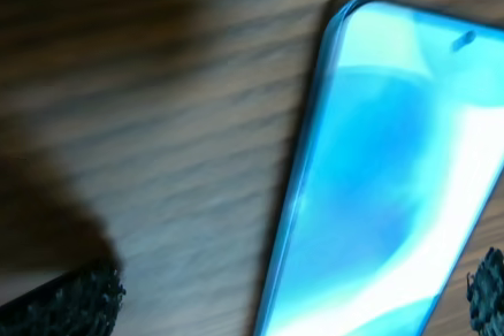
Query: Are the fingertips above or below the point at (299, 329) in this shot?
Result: Above.
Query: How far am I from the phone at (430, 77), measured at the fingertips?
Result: 62 mm.
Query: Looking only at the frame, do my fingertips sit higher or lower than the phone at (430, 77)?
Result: Lower.
